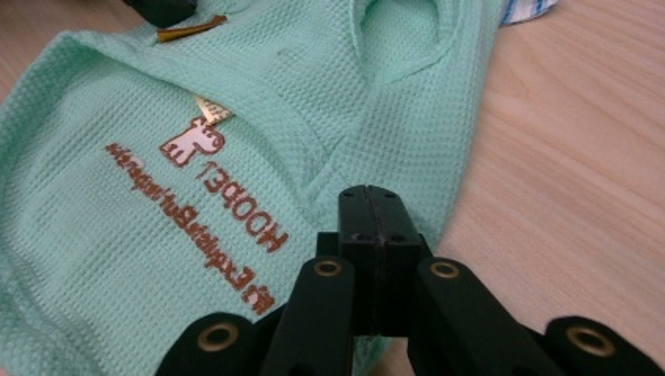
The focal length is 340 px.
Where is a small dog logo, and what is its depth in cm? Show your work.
Pixel: (201, 138)
Endpoints: (174, 162), (212, 129)
Size in pixels = √((212 − 174)² + (162 − 129)²) = 50 px
Real size ≈ 2.1 cm
Depth = focal length × real size ÷ size in pixels = 340 × 2.1 ÷ 50 = 14.3 cm
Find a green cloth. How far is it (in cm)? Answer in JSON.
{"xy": [151, 240], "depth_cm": 12.4}
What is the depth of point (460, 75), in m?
0.12
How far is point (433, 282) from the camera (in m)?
0.06
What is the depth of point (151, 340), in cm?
11.0
